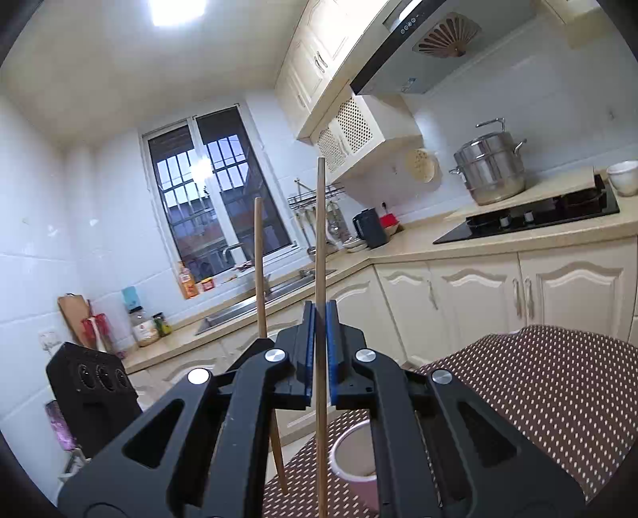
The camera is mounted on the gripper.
Q: distance between point (226, 215) and point (528, 231)?
A. 142 inches
B. 68 inches
Answer:
B
How far from point (462, 328) is point (297, 193)?
A. 82 inches
B. 55 inches
Answer:
B
At what distance from the camera does point (297, 193) appear?
A. 69 inches
B. 37 inches
Answer:
A
Work out how far point (454, 72) is from the camera's viewpoint.
A. 73 inches
B. 34 inches
Answer:
B
Does point (528, 231) sit beyond the 40 inches mark from the camera?
A. Yes
B. No
Answer:
B
Depth check: which is nearer the camera, point (220, 357) or point (226, 215)?
A. point (226, 215)
B. point (220, 357)
Answer:
B
What's the range from the camera to point (462, 328)?
A. 22 inches
B. 32 inches
C. 15 inches
D. 10 inches
Answer:
B
quick q: point (139, 112) under 26 inches from the cam?
A. No
B. Yes
Answer:
A
